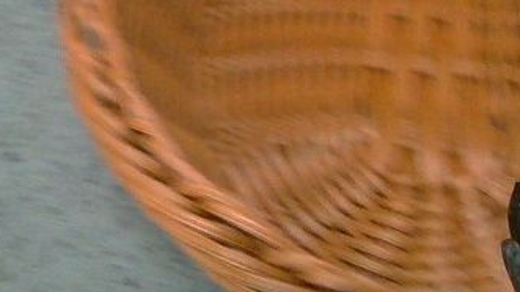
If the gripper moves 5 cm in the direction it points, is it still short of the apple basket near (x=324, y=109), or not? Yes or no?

yes

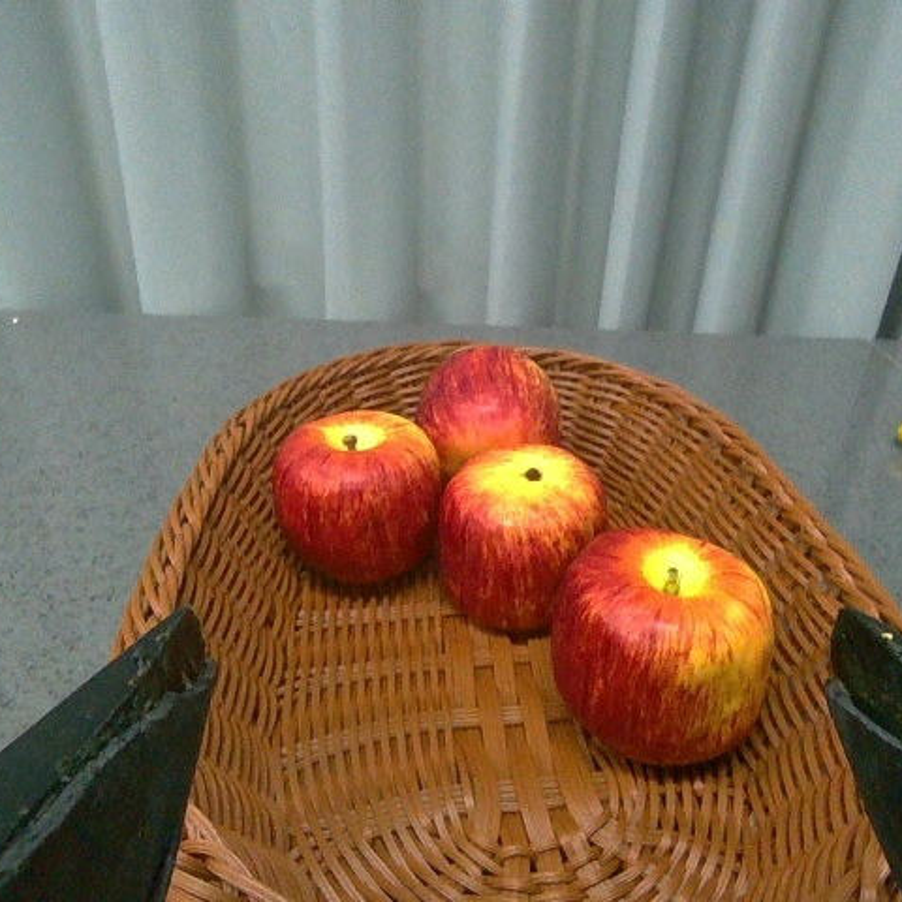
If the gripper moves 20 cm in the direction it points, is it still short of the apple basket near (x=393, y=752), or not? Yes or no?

no

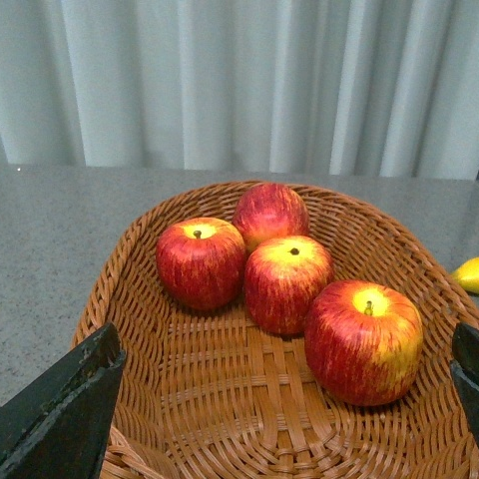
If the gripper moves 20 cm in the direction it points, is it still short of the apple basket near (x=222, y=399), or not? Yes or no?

no

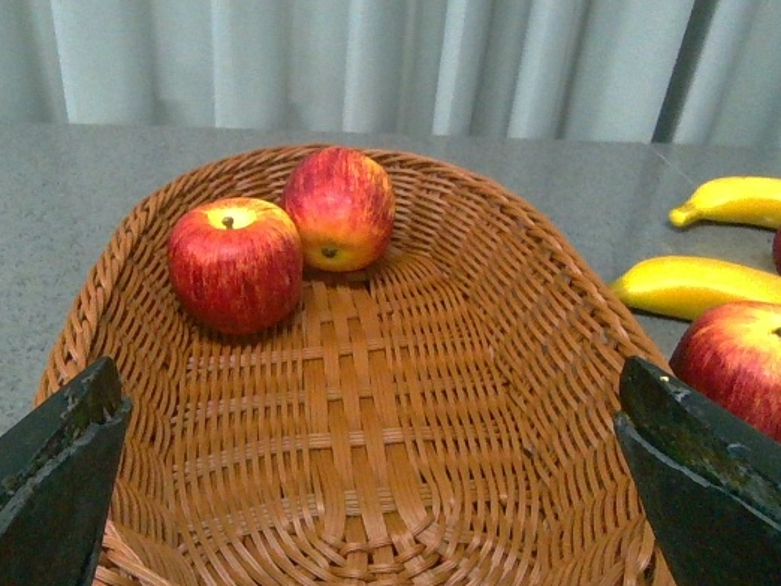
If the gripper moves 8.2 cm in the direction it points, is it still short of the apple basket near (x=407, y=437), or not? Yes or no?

yes

